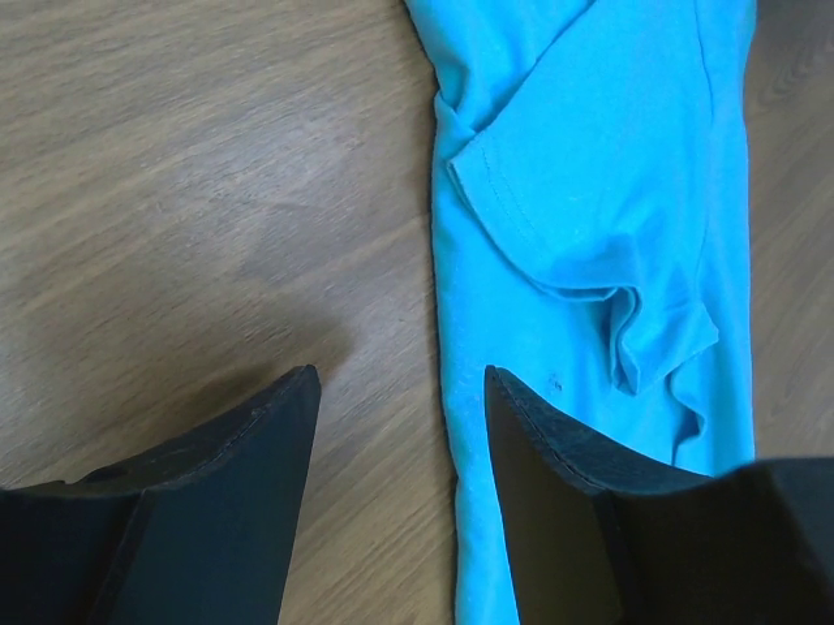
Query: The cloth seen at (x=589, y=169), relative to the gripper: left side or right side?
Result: From what I can see, right.
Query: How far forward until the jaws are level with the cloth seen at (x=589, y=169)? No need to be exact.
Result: Around 0.10 m to go.
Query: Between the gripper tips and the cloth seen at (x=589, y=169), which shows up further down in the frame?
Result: In the frame, the gripper tips appear further down.
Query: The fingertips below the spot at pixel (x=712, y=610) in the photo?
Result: No.
